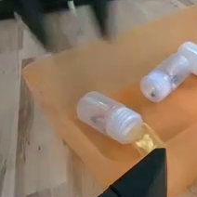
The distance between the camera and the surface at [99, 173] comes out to 241 millimetres.
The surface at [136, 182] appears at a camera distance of 78 millimetres.
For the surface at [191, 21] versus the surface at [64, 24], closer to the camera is the surface at [191, 21].
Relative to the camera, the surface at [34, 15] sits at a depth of 234 millimetres.
